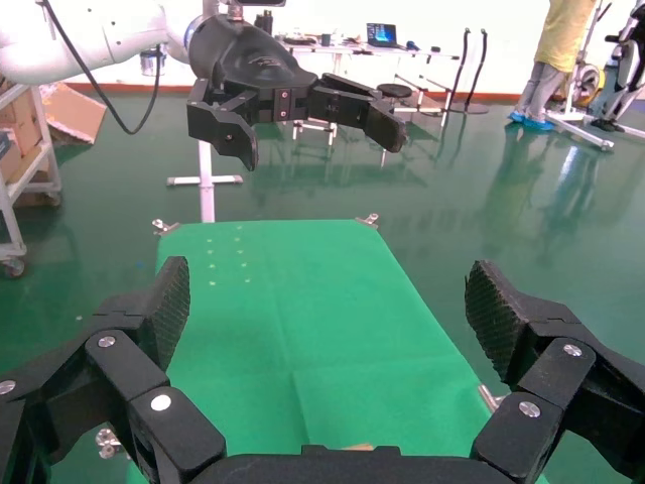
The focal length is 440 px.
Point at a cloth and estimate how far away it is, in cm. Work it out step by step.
Pixel: (550, 50)
Endpoints: (544, 25), (582, 37)
Span in pixels = sqrt((582 - 544)^2 + (37 - 25)^2) = 40 px
True span: about 29.7 cm
Depth = focal length * true span / span in pixels = 440 * 29.7 / 40 = 326.7 cm
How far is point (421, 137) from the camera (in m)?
3.69
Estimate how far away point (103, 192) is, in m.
2.46
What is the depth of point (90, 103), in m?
3.29
